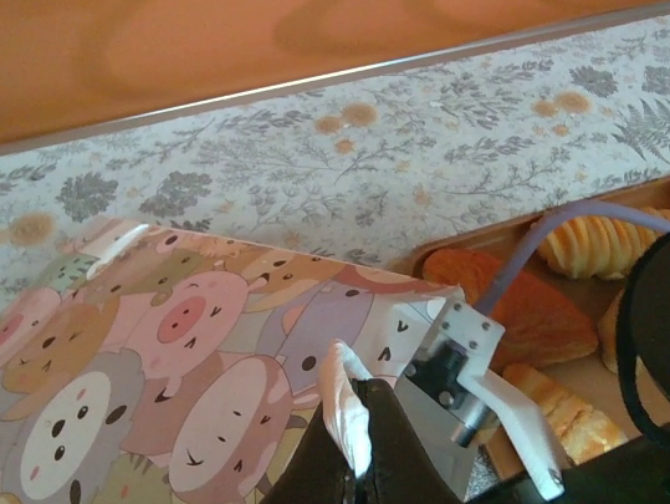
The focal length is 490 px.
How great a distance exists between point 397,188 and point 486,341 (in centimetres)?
31.9

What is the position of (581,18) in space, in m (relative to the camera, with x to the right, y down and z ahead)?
(0.362, -0.344, 0.686)

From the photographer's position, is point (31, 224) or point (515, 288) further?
point (31, 224)

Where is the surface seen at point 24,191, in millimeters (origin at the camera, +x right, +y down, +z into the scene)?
(-313, -62, 491)

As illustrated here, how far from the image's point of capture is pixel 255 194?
1.606 feet

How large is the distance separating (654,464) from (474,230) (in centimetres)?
31.9

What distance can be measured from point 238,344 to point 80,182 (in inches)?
15.44

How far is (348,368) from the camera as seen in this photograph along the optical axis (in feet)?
0.30

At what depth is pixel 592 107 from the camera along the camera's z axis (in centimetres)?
56.3

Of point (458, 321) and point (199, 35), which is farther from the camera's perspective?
point (199, 35)

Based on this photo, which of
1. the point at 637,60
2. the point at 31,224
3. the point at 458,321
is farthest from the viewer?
the point at 637,60

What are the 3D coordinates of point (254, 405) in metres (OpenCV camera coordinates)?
(-0.027, 0.052, 0.168)

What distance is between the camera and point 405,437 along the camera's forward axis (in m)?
0.07

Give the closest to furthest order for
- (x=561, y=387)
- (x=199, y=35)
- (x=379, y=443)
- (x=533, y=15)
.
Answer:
(x=379, y=443)
(x=561, y=387)
(x=199, y=35)
(x=533, y=15)

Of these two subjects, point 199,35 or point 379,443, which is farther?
point 199,35

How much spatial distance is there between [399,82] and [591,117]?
0.755ft

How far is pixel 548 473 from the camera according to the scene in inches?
6.70

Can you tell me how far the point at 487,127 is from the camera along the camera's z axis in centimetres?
54.4

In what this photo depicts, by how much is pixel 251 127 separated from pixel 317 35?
0.15m

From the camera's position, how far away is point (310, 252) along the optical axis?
1.481 feet

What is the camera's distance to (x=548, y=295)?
1.231ft

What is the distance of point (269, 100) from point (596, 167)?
37.5cm

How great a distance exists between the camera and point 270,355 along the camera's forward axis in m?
0.18
